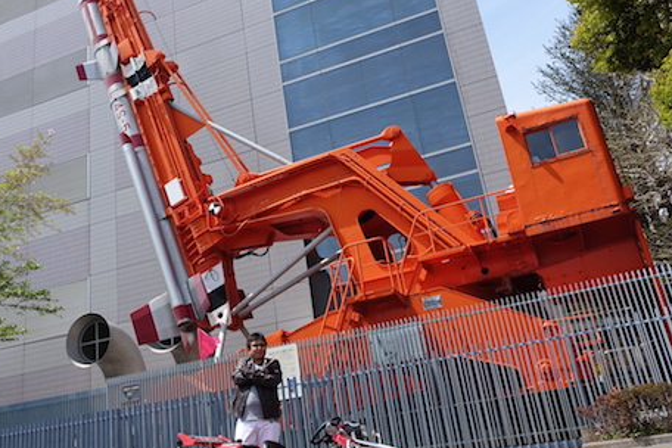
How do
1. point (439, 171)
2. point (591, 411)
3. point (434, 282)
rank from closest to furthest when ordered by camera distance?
point (591, 411) < point (434, 282) < point (439, 171)

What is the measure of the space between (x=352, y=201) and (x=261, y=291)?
2.97 m

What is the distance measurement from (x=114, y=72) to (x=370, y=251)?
762cm

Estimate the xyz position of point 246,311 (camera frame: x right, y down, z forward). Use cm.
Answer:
(-183, 179, 1326)

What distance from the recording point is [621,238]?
33.8 feet

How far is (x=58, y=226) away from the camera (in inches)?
896

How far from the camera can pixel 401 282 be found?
11.0m

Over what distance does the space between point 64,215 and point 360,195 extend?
1521 cm

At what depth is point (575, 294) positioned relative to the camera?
9671 mm

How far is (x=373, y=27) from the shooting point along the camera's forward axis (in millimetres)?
21057

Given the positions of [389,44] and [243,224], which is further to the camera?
[389,44]

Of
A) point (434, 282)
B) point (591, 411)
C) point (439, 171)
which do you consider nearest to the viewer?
point (591, 411)

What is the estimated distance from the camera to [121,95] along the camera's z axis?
14.4 metres

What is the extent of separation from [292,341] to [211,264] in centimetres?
253

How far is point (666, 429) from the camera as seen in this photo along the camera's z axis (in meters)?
8.37

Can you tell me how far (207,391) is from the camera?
11099mm

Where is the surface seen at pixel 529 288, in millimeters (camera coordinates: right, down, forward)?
(3203, 1059, 11136)

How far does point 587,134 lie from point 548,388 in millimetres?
3848

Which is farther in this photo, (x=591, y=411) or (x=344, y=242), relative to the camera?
(x=344, y=242)

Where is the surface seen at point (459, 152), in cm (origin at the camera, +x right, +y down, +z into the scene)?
(348, -204, 1879)

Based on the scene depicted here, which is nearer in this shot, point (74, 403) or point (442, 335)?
point (442, 335)

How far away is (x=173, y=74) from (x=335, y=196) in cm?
556

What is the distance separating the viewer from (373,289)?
36.1ft
